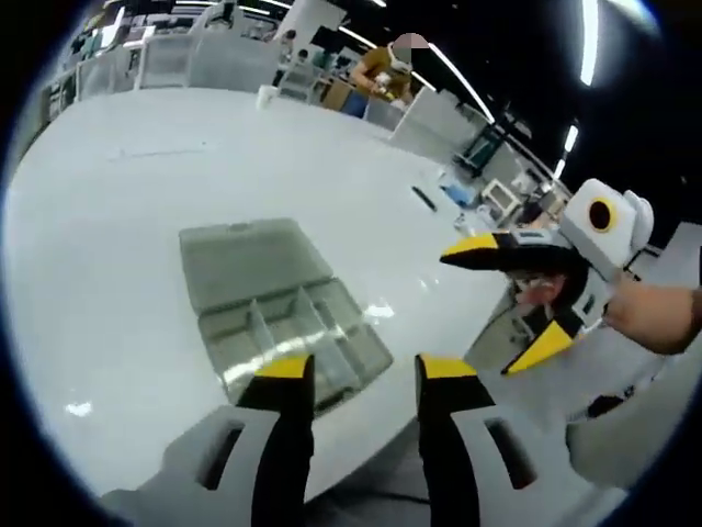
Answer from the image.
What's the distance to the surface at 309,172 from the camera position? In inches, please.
Approximately 19.3 in.
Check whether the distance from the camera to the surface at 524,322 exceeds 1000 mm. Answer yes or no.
yes
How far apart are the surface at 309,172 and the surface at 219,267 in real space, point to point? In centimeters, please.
My estimate is 33.7 cm.
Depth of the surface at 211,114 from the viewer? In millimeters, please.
Close to 480 mm.
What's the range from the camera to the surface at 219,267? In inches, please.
Roughly 8.7 in from the viewpoint.
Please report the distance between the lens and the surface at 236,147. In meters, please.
I'd say 0.425 m.
